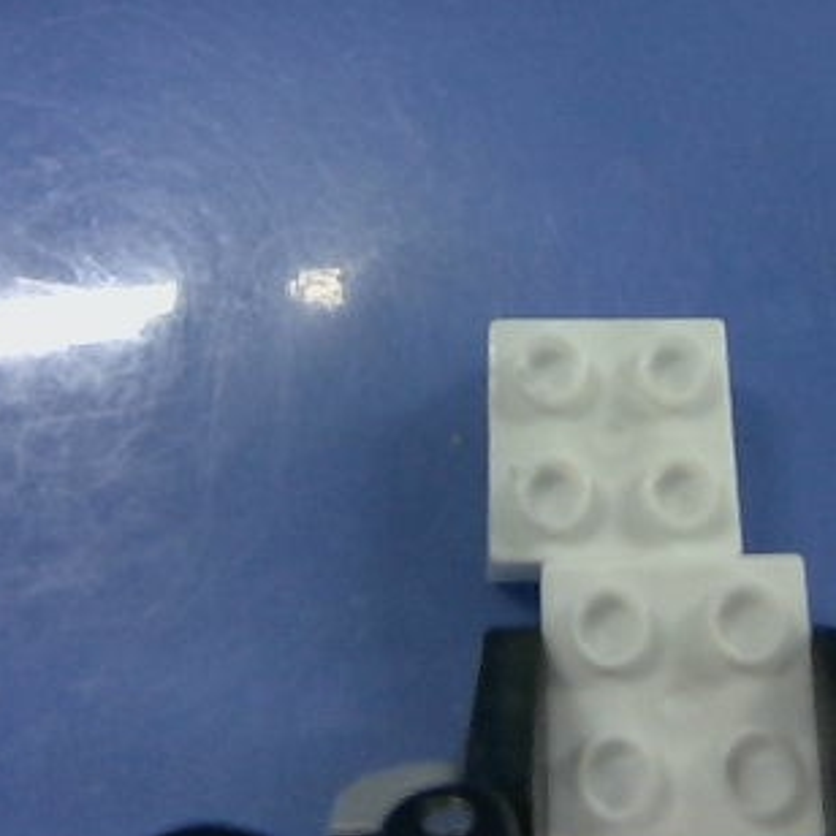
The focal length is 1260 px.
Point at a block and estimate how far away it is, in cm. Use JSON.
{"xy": [612, 427], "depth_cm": 16.1}
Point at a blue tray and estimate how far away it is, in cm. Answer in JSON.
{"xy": [248, 1], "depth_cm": 20.7}
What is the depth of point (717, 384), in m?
0.164
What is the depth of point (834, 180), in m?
0.202
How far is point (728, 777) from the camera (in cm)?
14.1
